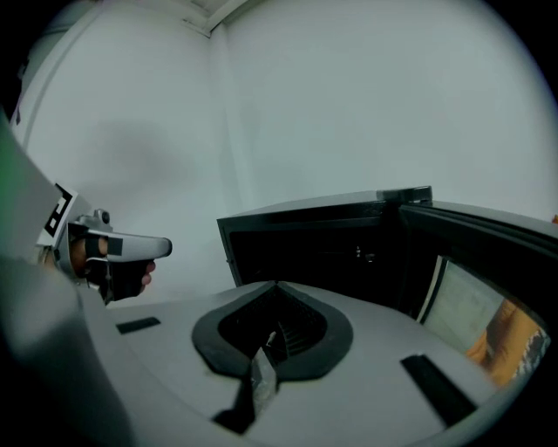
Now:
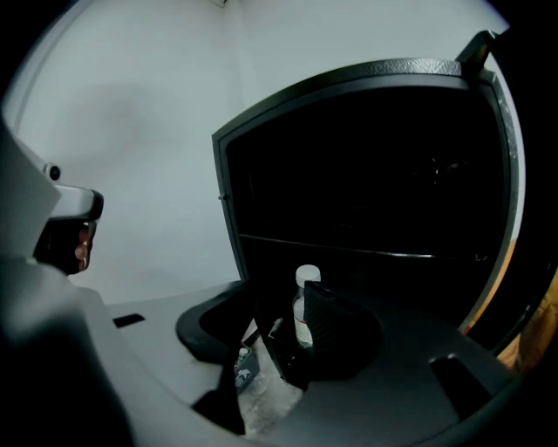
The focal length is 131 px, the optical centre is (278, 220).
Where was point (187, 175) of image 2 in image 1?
[188, 221]
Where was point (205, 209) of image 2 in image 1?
[206, 248]
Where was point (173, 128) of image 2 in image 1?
[172, 180]
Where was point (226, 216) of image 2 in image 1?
[232, 272]
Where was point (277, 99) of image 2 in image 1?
[260, 220]
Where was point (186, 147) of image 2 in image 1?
[185, 197]
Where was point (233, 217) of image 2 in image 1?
[237, 275]
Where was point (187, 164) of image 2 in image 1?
[187, 212]
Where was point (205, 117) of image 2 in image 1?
[199, 165]
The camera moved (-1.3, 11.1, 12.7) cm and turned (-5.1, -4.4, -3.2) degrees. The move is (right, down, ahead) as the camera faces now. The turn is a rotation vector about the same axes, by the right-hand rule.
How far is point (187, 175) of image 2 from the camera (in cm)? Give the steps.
In image 1: (188, 221)
Lens distortion: too large to triangulate
Estimated depth ≈ 43.8 cm
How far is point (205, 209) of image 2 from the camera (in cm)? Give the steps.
In image 1: (206, 248)
Lens distortion: too large to triangulate
Estimated depth ≈ 51.0 cm
